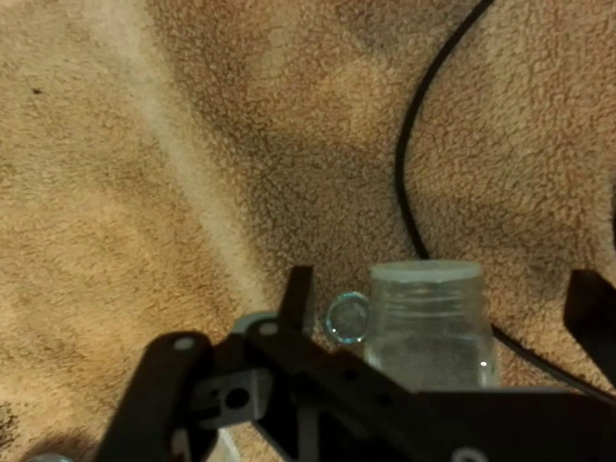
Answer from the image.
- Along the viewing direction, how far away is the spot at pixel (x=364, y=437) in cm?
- about 7.9 cm
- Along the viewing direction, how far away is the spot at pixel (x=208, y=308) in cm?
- about 20.2 cm
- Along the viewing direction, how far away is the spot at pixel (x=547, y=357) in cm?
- about 17.6 cm
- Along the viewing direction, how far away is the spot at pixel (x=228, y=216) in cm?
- about 19.9 cm
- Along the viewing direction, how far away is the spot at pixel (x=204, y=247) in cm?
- about 20.2 cm
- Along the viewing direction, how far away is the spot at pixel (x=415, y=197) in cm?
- about 18.5 cm
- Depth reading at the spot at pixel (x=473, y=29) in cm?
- about 18.0 cm
